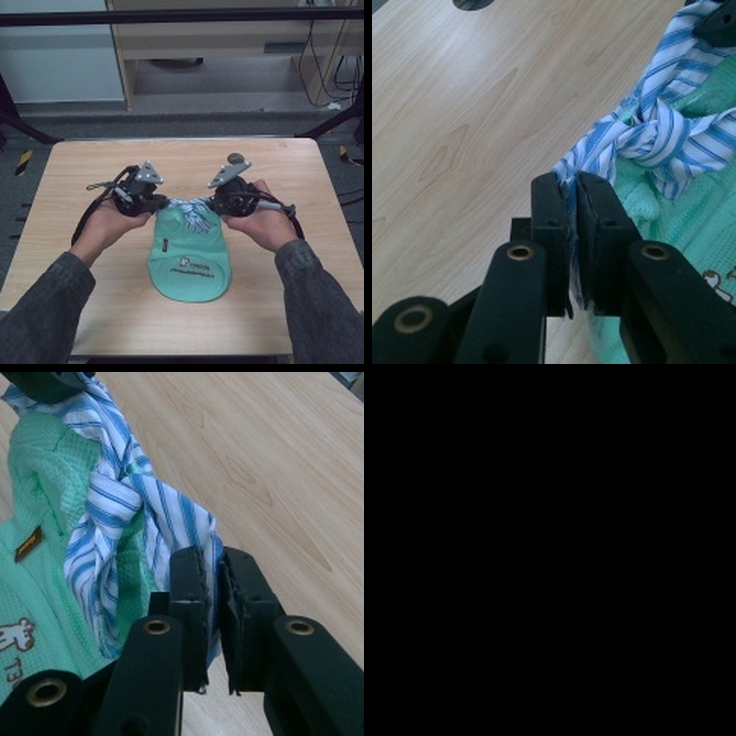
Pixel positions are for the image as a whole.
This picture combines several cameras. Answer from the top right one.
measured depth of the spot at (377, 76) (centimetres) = 30
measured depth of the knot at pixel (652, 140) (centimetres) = 11
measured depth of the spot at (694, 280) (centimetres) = 6
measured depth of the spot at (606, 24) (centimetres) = 31
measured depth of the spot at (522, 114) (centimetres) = 28
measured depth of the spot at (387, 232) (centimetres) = 24
